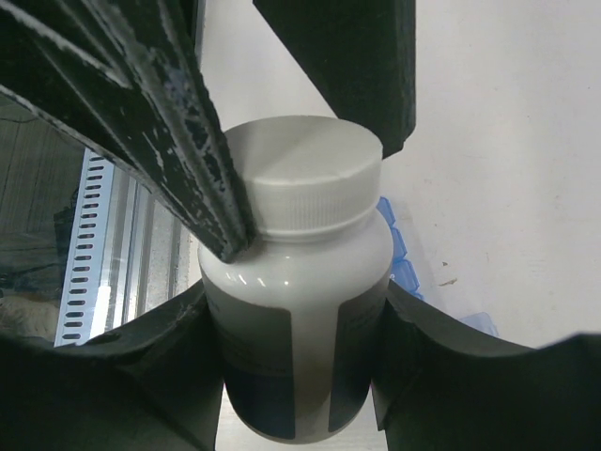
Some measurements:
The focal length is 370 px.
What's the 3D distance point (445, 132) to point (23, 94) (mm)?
345 mm
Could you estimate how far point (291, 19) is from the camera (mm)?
104 mm
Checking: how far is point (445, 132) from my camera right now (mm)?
350 mm
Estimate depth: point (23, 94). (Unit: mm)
71 mm
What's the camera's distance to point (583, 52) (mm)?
357 mm
